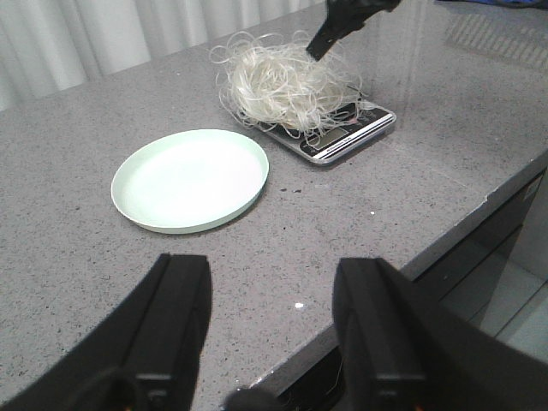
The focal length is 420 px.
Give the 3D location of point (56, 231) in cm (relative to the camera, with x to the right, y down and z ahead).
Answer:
(-23.8, 4.9, 46.3)

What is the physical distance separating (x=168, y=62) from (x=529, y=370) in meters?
0.822

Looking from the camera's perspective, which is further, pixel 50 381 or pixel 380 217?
pixel 380 217

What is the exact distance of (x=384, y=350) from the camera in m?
0.082

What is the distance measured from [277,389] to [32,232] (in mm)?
318

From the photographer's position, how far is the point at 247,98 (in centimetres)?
51.2

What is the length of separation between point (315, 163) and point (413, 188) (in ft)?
0.373

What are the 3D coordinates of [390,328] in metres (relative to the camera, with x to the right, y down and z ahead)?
(0.024, 0.029, 0.087)

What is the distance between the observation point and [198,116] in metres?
0.636

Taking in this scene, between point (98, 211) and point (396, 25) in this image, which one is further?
point (396, 25)

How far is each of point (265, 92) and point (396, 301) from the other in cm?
44.8

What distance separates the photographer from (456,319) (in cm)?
8.0

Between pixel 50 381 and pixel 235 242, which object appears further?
pixel 235 242

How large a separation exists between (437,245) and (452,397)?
0.376 metres

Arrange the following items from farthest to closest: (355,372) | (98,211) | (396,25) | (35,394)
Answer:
(396,25)
(98,211)
(355,372)
(35,394)

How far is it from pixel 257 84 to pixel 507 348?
1.577 ft

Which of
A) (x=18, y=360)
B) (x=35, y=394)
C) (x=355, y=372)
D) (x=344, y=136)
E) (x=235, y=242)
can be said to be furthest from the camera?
(x=344, y=136)

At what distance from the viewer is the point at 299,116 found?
19.92 inches

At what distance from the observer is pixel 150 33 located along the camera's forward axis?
31.85 inches

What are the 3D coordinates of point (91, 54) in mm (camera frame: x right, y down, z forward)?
(-337, -243, 777)

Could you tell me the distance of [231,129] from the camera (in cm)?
59.8

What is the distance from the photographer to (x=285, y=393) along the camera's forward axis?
13.94 inches

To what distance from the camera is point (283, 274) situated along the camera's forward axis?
39.5 cm
